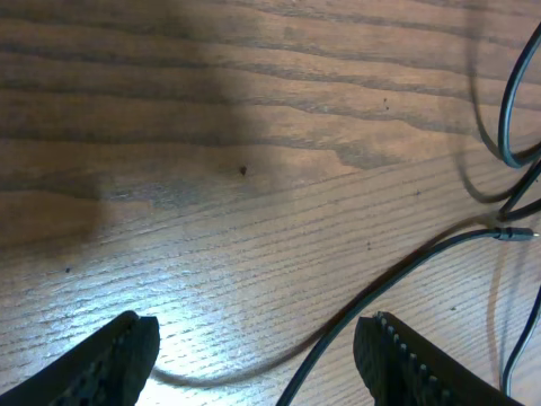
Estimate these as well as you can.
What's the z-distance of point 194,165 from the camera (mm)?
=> ~129 mm
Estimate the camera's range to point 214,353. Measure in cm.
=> ~14.3 cm
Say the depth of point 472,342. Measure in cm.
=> ~22.8 cm
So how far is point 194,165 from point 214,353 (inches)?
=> ~2.9 in
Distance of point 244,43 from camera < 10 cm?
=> No
